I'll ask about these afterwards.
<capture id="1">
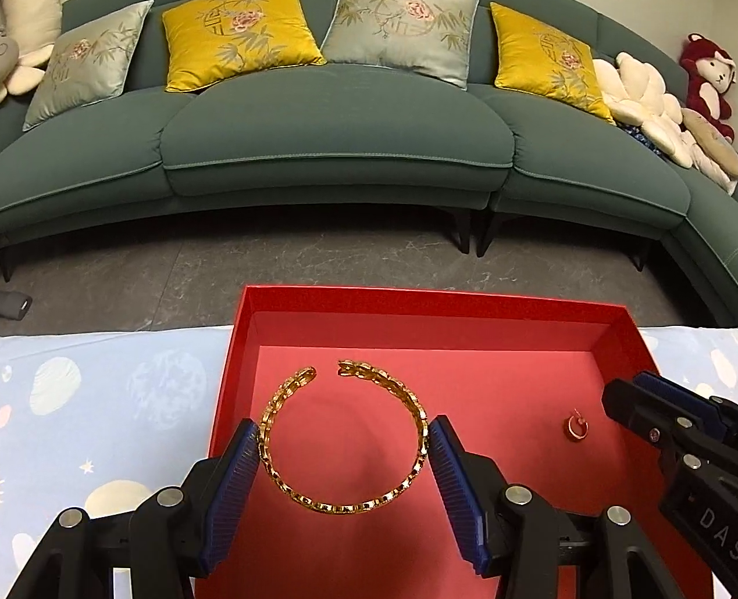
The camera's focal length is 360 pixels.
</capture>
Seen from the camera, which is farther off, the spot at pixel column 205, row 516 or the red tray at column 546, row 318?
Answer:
the red tray at column 546, row 318
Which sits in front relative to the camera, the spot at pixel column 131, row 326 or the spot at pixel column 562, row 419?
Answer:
the spot at pixel column 562, row 419
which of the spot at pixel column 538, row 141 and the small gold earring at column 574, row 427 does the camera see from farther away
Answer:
the spot at pixel column 538, row 141
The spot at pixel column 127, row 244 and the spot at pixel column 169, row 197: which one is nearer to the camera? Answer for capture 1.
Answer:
the spot at pixel column 169, row 197
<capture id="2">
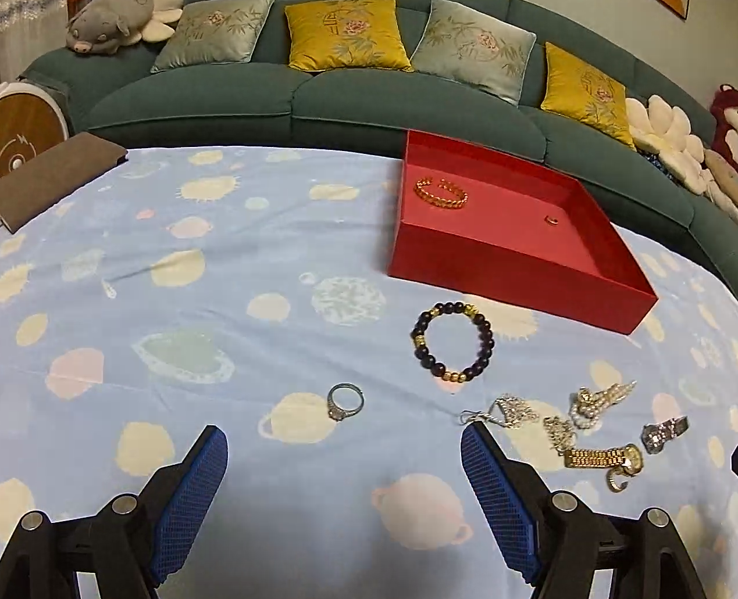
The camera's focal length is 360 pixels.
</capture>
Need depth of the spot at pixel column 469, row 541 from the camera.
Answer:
0.143 m
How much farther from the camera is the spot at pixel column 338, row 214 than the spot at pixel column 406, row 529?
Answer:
0.184 m
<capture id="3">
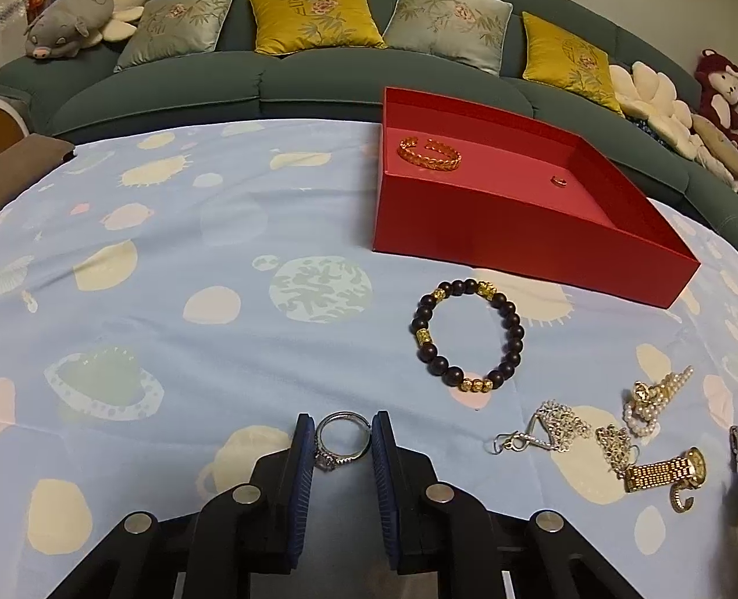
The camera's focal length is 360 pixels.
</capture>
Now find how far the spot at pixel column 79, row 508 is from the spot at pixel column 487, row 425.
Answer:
0.167 m
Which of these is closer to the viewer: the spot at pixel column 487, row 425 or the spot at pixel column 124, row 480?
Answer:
the spot at pixel column 124, row 480
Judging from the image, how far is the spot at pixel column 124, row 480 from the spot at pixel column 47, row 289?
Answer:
0.147 m
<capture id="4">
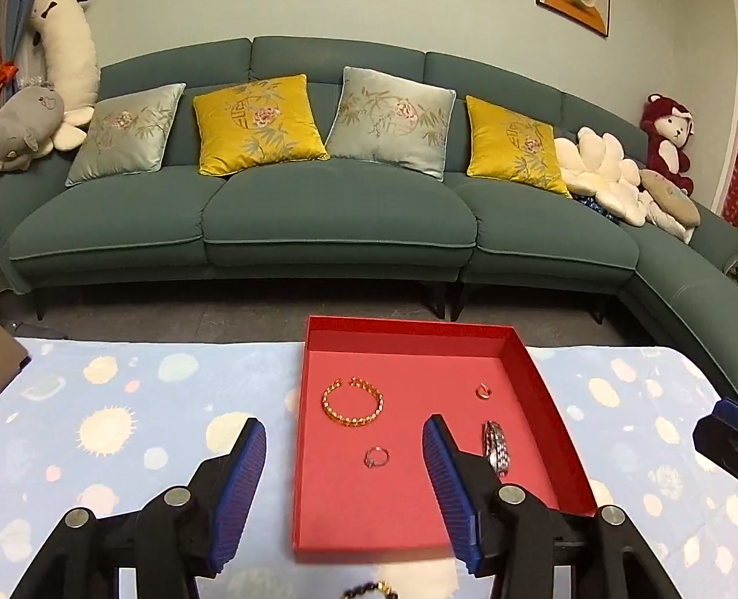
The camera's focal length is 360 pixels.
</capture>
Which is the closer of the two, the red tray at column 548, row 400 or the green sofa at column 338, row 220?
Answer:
the red tray
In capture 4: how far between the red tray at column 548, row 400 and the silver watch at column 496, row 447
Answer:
0.072 m
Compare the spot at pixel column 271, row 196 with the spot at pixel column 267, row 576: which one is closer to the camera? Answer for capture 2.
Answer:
the spot at pixel column 267, row 576
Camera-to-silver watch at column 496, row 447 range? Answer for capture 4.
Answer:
0.299 m
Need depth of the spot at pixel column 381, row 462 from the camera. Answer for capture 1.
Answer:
0.165 m
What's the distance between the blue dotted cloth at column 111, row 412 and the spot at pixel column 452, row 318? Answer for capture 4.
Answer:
1.024 m
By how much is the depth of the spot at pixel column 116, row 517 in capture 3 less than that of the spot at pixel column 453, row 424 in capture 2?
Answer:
0.105 m
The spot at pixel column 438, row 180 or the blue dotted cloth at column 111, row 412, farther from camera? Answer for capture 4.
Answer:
the spot at pixel column 438, row 180
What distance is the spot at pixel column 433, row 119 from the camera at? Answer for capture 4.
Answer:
1.151 m
